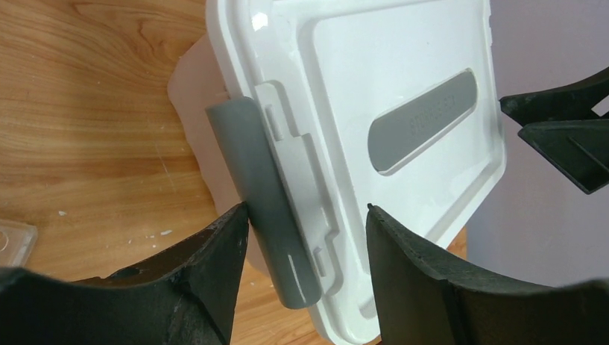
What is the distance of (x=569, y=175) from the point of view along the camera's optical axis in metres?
0.273

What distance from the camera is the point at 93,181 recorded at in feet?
0.742

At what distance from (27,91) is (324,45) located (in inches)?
7.43

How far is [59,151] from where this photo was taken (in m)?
0.213

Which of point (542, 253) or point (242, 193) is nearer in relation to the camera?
point (242, 193)

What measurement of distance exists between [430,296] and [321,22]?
0.131m

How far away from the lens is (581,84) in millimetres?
309

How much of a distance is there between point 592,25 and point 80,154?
0.741 metres

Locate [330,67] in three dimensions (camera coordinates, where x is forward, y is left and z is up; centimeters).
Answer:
(15.9, -1.3, 5.2)

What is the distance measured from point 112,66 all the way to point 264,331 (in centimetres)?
27.0

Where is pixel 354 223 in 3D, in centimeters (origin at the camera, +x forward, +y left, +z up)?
(17.6, -2.7, -2.8)

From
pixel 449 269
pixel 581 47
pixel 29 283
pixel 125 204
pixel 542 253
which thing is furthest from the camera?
pixel 542 253

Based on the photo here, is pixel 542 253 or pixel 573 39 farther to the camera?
pixel 542 253

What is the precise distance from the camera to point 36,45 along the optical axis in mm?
205

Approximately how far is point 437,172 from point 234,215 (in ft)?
0.546

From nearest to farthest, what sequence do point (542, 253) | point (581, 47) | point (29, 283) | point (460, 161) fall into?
point (29, 283), point (460, 161), point (581, 47), point (542, 253)

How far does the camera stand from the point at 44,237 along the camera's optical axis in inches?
8.22

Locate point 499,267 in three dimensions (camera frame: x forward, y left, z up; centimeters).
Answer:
(65.2, -40.3, -19.7)

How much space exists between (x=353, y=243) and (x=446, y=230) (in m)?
0.108

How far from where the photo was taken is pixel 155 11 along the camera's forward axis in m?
0.250

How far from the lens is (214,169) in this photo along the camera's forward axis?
0.247 m

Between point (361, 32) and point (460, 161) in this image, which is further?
point (460, 161)

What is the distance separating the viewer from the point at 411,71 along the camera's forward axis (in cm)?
20.8
